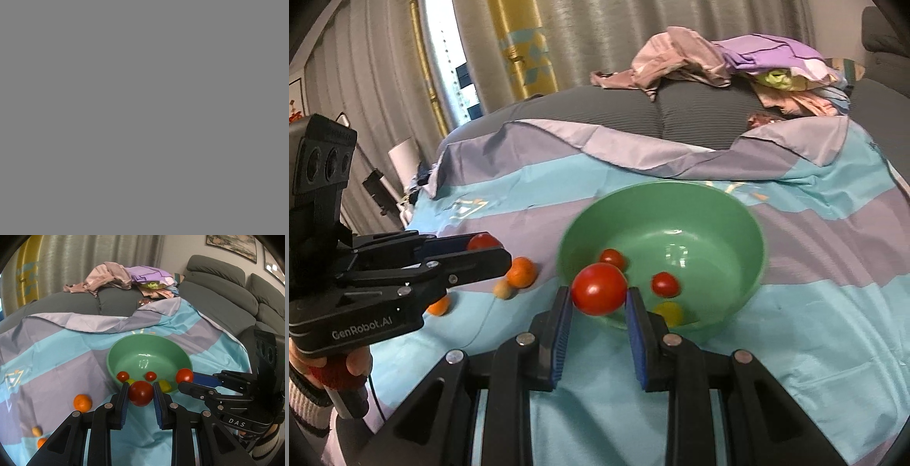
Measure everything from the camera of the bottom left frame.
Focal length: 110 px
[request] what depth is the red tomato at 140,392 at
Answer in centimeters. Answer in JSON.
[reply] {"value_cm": 10.2}
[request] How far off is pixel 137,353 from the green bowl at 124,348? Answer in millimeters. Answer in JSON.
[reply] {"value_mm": 50}
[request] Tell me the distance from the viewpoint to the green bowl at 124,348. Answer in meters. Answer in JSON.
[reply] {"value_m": 0.310}
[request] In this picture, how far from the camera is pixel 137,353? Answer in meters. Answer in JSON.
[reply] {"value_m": 0.343}
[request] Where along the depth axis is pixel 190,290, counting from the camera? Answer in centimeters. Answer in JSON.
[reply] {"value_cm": 65.4}
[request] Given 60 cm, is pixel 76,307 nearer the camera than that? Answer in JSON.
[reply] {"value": true}
